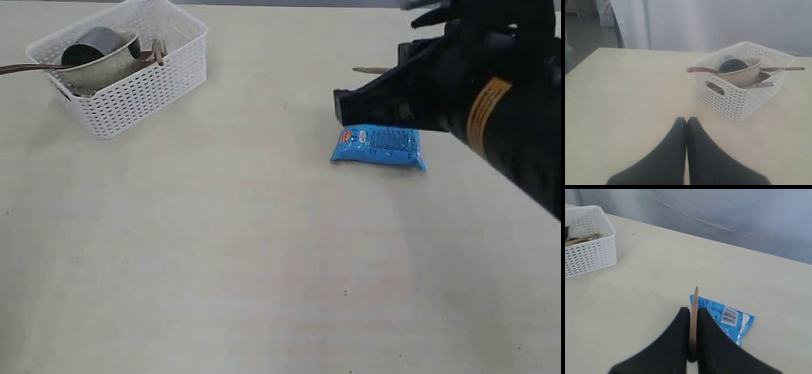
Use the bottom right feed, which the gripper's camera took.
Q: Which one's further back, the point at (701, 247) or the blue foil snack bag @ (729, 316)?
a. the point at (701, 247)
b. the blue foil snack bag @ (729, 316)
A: a
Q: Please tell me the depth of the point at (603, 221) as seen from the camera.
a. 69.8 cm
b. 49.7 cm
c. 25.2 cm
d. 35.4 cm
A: b
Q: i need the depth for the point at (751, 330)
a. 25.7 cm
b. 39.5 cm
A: b
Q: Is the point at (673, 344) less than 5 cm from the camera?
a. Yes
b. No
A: b
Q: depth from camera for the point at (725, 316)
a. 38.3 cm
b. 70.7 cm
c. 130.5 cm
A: a
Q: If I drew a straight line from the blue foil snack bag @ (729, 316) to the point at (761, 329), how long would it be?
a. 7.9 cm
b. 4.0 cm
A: a
